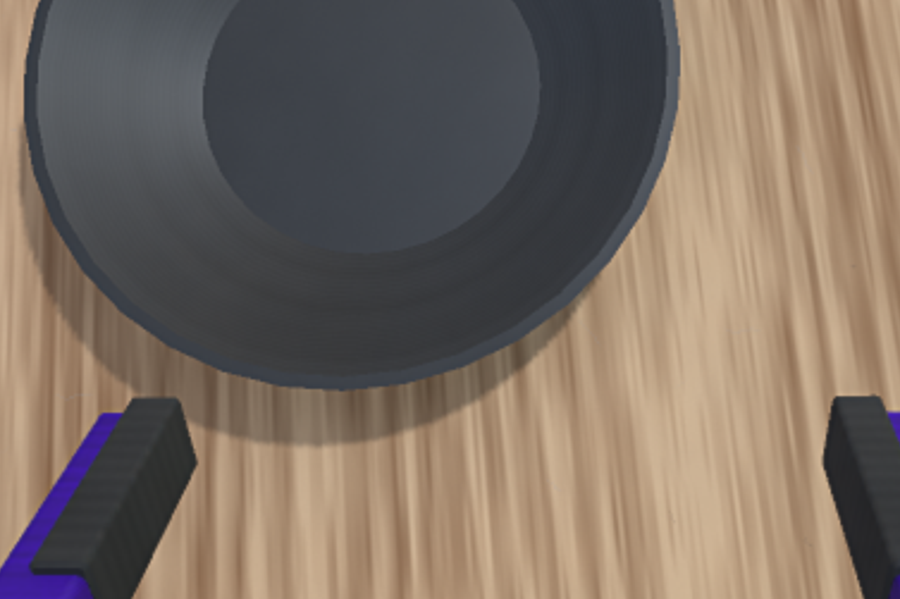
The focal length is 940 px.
**Question:** How far is the plate at column 352, row 79 from the end of the gripper fingers?
A. 13.3 cm
B. 18.7 cm
**Answer:** A. 13.3 cm

